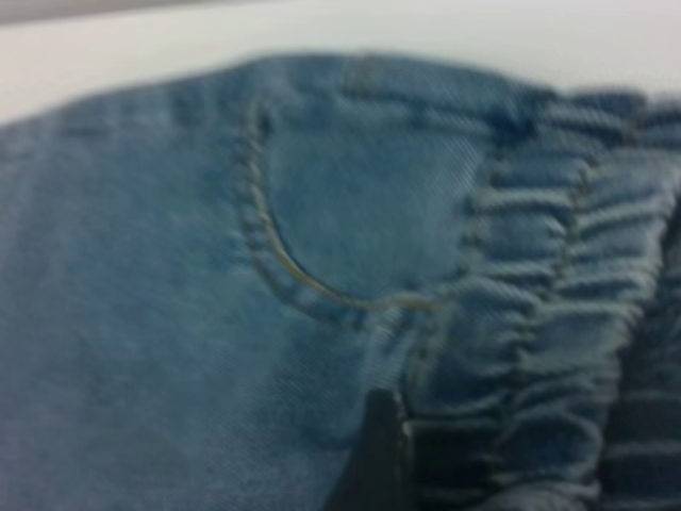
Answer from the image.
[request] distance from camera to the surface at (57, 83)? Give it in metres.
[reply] 0.312
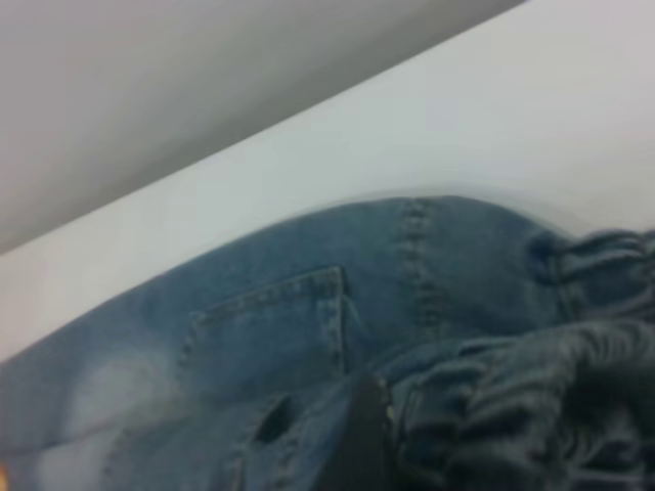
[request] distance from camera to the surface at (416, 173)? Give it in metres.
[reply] 0.249
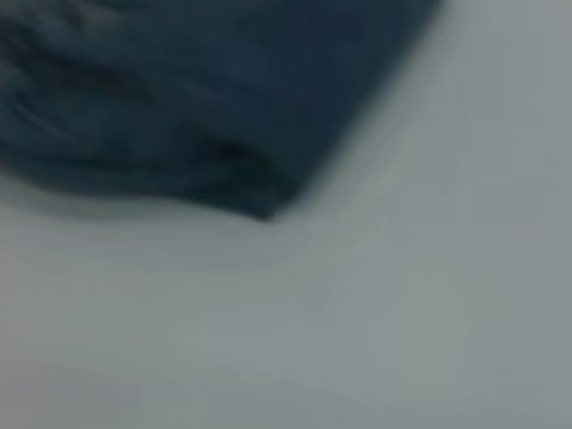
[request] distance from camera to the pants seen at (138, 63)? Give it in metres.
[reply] 0.633
